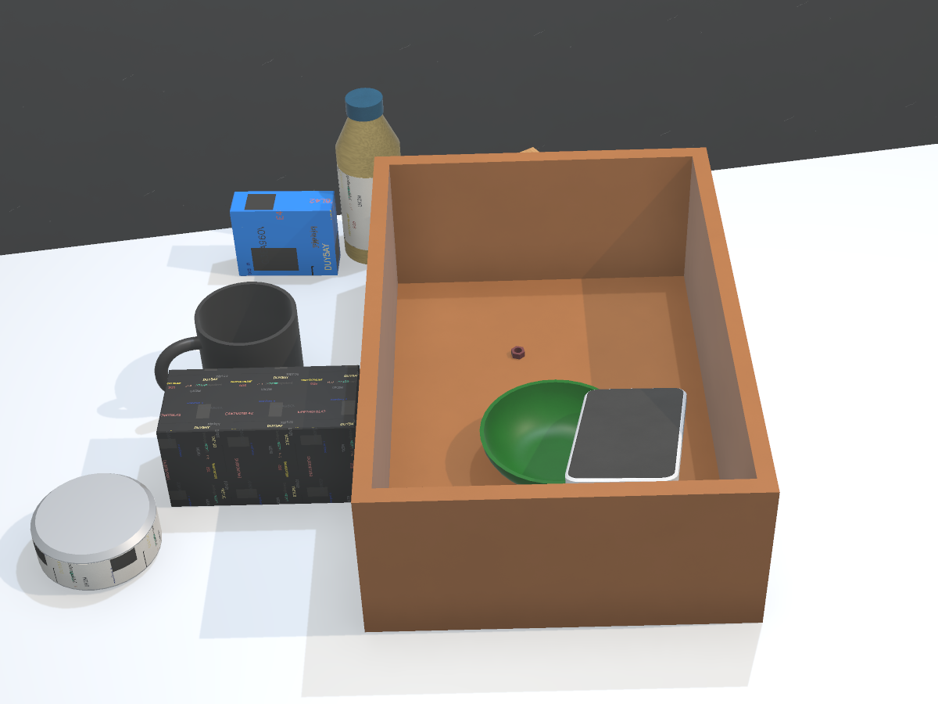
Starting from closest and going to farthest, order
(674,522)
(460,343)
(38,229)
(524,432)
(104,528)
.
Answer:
1. (674,522)
2. (104,528)
3. (524,432)
4. (460,343)
5. (38,229)

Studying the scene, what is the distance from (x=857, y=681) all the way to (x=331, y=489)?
0.380 meters

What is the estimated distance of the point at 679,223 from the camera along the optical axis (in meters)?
1.313

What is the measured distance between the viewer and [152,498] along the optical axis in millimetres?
1125

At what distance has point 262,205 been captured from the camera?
1330 millimetres

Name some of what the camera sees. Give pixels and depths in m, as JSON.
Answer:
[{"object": "phone", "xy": [628, 436], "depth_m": 1.102}]

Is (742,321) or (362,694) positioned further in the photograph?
(742,321)

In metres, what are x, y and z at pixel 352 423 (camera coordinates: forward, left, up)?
(1.117, 0.079, -0.049)

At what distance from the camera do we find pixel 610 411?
3.757 ft

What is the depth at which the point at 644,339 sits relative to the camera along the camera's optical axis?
1.286 meters

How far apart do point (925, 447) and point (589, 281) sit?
1.010ft

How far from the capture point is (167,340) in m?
1.307

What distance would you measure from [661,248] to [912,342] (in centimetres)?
21.1

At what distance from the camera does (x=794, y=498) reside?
3.782ft

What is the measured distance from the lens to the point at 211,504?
45.72 inches

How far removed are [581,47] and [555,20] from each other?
0.045 m

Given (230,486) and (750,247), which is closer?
(230,486)

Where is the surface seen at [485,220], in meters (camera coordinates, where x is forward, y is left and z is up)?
(1.310, -0.013, 0.105)
